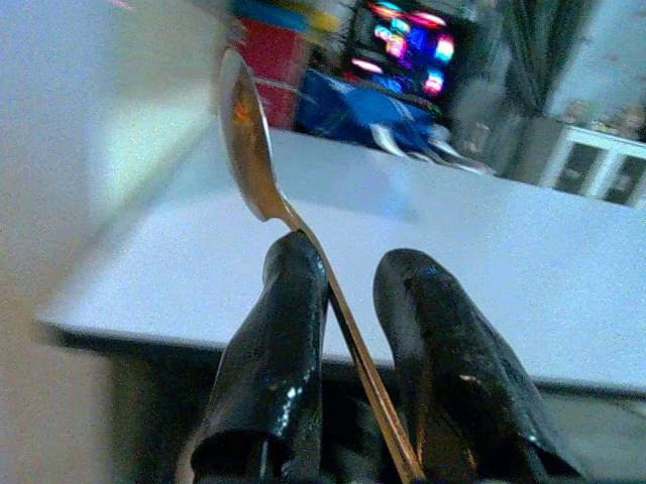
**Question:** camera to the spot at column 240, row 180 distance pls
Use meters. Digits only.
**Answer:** 0.12

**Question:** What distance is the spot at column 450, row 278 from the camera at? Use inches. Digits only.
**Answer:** 3

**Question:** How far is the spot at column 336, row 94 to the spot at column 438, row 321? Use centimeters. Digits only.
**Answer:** 91

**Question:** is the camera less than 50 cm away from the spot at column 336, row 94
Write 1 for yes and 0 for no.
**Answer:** 0

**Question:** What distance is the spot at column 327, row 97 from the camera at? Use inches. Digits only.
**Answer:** 36

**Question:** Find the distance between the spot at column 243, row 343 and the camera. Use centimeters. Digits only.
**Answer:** 6

